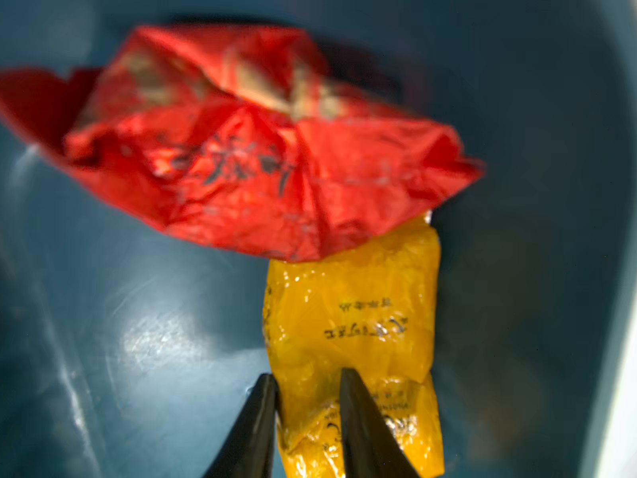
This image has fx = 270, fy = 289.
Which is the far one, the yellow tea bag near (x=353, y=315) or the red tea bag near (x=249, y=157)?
The yellow tea bag

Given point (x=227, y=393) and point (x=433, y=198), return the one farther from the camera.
Point (x=227, y=393)

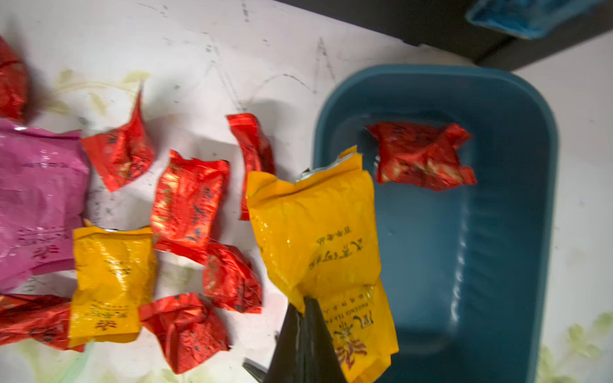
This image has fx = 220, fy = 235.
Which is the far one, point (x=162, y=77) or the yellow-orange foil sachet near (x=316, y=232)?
Point (x=162, y=77)

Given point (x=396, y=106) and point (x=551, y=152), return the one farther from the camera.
Point (x=396, y=106)

